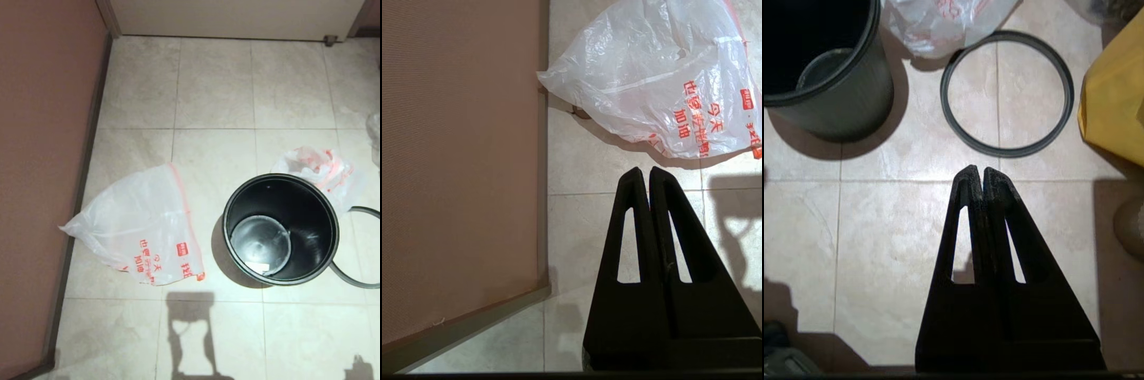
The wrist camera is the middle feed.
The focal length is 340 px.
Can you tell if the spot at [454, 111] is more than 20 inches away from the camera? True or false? False
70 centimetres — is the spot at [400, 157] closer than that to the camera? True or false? True
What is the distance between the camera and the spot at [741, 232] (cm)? 61.8 centimetres, roughly.
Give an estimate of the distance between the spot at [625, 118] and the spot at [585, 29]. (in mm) ~212 millimetres
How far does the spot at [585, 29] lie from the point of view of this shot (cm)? Estimated at 67.6 centimetres.
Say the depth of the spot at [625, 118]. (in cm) I'd estimate 60.2 centimetres.
